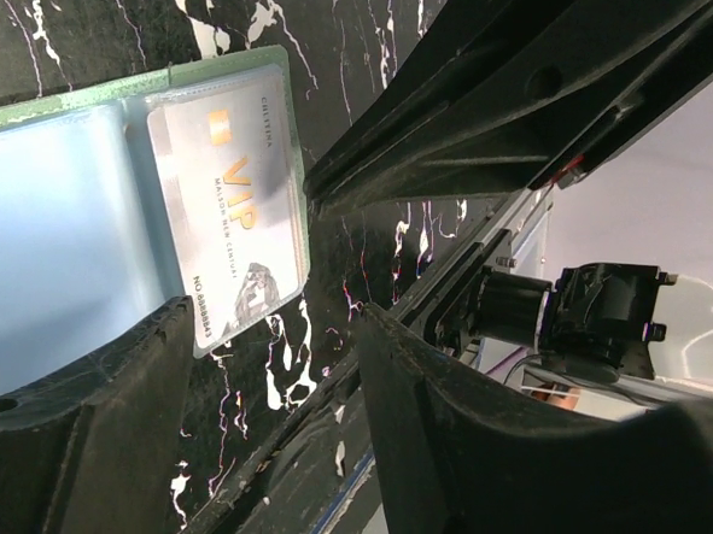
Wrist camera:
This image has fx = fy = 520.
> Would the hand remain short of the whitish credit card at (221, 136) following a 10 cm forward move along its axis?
nope
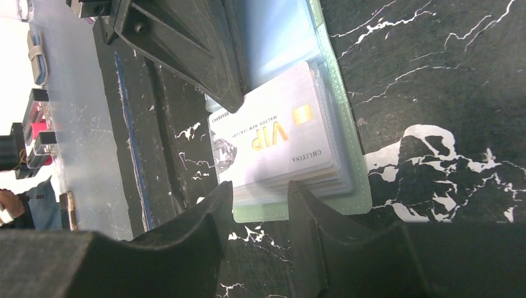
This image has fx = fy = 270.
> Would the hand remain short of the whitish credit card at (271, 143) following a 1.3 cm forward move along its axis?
yep
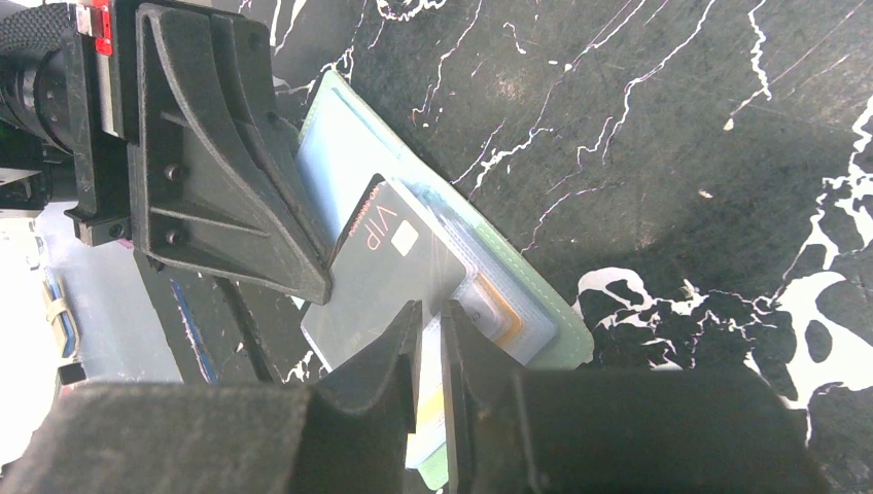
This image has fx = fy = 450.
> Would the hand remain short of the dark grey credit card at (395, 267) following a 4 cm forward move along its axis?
nope
